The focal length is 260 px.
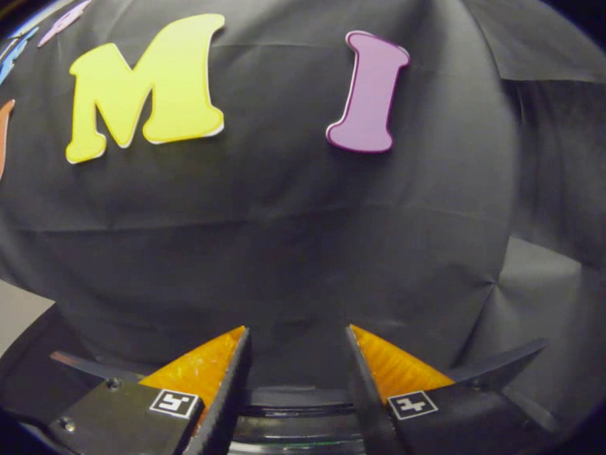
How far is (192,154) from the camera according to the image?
41.0 cm

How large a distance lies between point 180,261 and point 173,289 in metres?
0.087

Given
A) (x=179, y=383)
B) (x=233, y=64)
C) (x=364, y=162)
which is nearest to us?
(x=179, y=383)

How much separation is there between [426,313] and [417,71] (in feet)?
1.996

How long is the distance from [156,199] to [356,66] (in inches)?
18.50

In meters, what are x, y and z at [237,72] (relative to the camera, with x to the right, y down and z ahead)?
(-0.114, -0.311, 0.357)

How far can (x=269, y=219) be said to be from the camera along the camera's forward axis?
18.71 inches

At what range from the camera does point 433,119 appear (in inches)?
16.39

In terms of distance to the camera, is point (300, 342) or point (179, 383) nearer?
point (179, 383)

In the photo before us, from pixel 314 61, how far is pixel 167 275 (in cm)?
57.0

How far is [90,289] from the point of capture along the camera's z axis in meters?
0.475

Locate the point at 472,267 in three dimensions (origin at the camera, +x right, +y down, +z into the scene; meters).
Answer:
(0.377, 0.100, 0.473)

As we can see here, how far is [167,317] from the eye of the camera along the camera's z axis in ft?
1.686

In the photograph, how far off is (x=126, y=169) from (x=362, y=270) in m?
0.539

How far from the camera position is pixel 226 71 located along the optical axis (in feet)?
1.156

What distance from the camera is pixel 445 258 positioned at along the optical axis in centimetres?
48.7

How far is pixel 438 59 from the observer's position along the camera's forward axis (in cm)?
35.9

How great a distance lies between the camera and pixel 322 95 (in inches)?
15.68

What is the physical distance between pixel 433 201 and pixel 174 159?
0.505 metres

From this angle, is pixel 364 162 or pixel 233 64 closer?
pixel 233 64

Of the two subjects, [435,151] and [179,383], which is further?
[435,151]

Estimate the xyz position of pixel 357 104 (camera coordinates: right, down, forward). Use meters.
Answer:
(0.099, -0.256, 0.407)

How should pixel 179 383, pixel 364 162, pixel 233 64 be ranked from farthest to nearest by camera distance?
pixel 364 162, pixel 233 64, pixel 179 383
